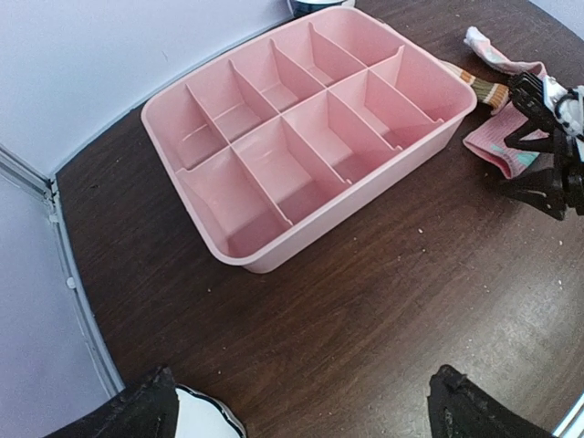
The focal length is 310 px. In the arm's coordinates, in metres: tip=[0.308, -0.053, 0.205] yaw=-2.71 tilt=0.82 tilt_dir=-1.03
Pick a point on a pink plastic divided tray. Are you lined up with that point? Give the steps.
Pink plastic divided tray: pixel (283, 136)
Where the gripper would land if lowered straight down: (327, 361)
Gap right in the picture ≈ -0.042 m
Gap up in the picture ≈ 0.230 m
Picture right, in the arm's axes = (cos(yaw), sin(yaw)) = (cos(-2.71), sin(-2.71)) = (-0.908, -0.418)
Picture up, in the arm's axes = (-sin(yaw), cos(yaw)) = (0.418, -0.908)
Move = gap right × picture right + gap up × picture up = -0.042 × (-0.908, -0.418) + 0.230 × (0.418, -0.908) = (0.134, -0.191) m
New position = tip + move = (0.308, -0.053) + (0.134, -0.191) = (0.442, -0.244) m
Distance to move = √(0.134² + (-0.191)²) = 0.233 m
Lined up (within 0.02 m)? 0.233 ≥ 0.02, so no
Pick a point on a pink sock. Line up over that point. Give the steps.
Pink sock: pixel (485, 141)
Where the gripper would land if lowered straight down: (327, 361)
Gap right in the picture ≈ 0.205 m
Gap up in the picture ≈ 0.236 m
Picture right, in the arm's axes = (cos(yaw), sin(yaw)) = (cos(-2.71), sin(-2.71)) = (-0.908, -0.418)
Picture up, in the arm's axes = (-sin(yaw), cos(yaw)) = (0.418, -0.908)
Move = gap right × picture right + gap up × picture up = 0.205 × (-0.908, -0.418) + 0.236 × (0.418, -0.908) = (-0.087, -0.300) m
New position = tip + move = (0.308, -0.053) + (-0.087, -0.300) = (0.221, -0.353) m
Distance to move = √((-0.087)² + (-0.300)²) = 0.312 m
Lined up before moving (within 0.02 m)? 0.312 ≥ 0.02, so no
